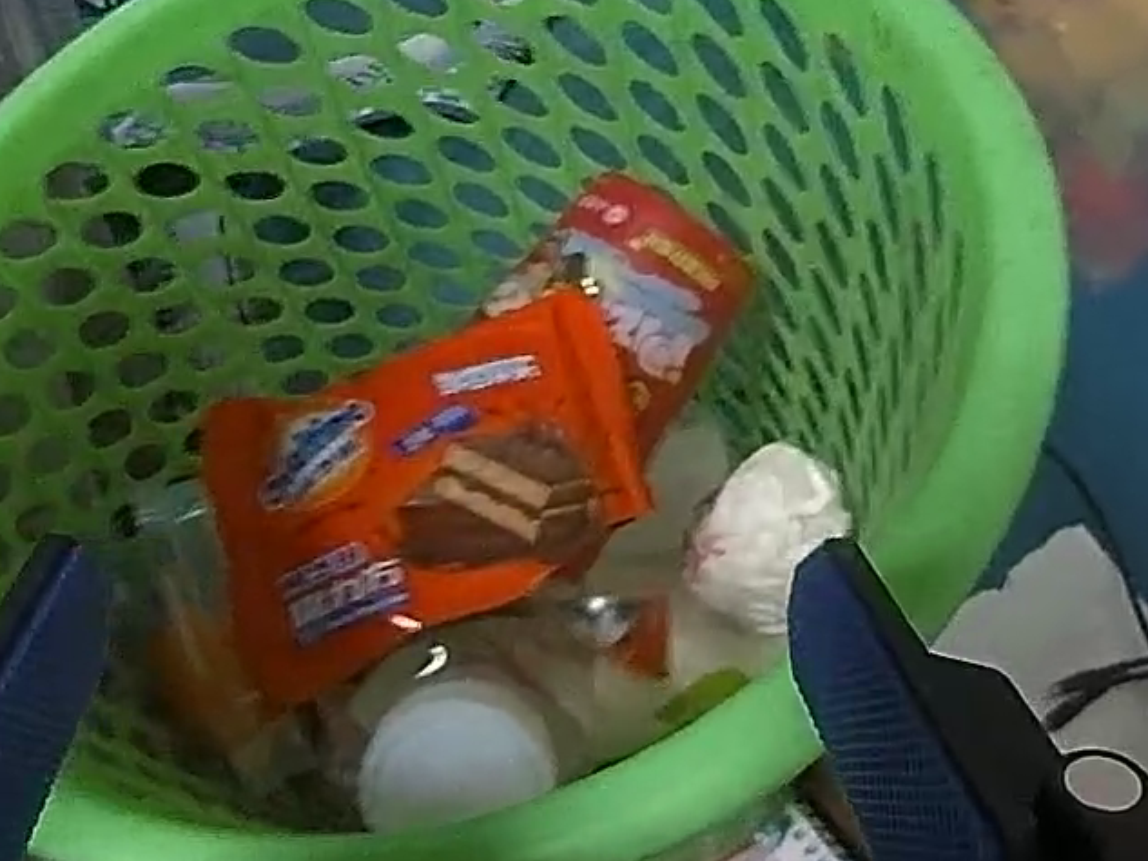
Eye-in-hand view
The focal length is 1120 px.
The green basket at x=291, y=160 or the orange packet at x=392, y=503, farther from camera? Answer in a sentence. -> In this photo, of the green basket at x=291, y=160 and the orange packet at x=392, y=503, the more distant one is the green basket.
